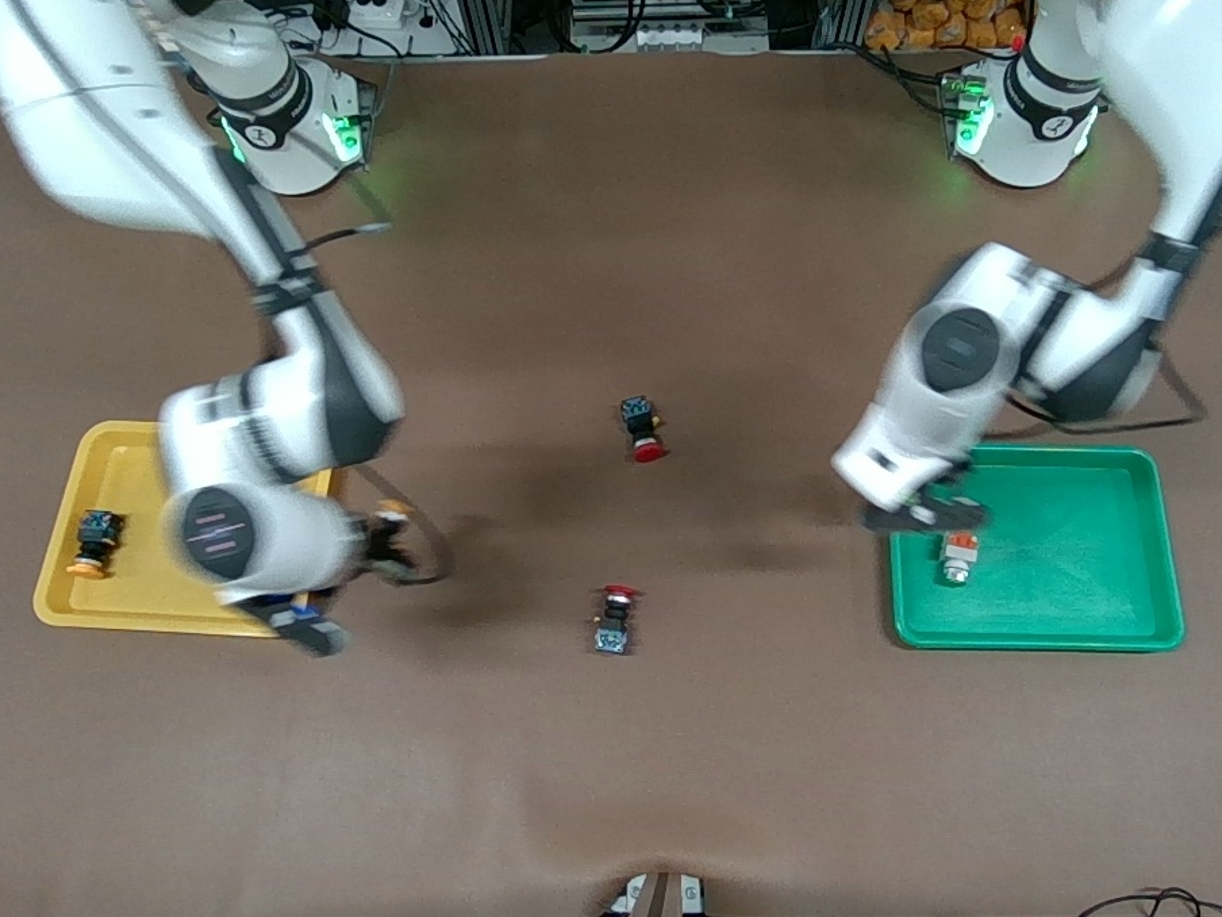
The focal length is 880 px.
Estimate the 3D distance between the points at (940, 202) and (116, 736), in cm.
126.7
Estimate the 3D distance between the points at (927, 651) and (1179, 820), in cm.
31.9
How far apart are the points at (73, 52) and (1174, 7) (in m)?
0.744
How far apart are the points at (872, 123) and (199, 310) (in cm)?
100.1
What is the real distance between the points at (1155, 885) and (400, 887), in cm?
81.8
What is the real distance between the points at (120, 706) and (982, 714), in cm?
100.2
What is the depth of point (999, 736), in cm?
100.4
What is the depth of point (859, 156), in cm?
129.0
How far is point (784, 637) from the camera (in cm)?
104.8
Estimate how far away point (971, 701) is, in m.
1.021
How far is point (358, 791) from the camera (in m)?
1.001
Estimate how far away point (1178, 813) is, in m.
0.976
